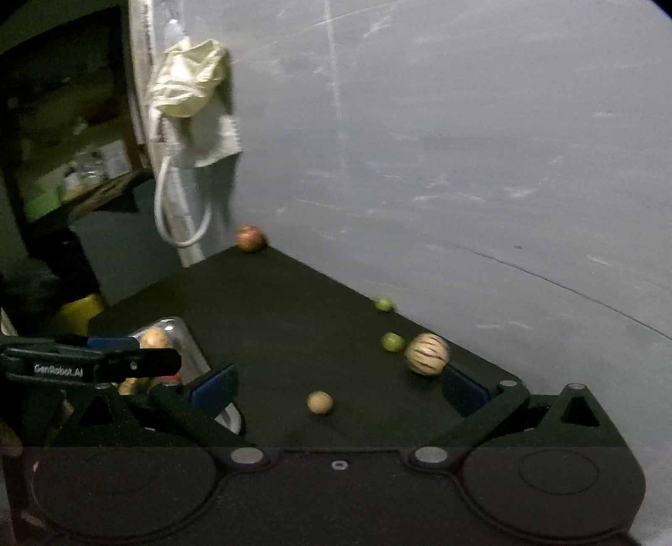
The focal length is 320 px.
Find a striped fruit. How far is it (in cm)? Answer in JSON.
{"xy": [426, 354], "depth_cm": 36.0}
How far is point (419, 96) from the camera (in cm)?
29.9
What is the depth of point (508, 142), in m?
0.254
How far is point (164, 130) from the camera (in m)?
0.570
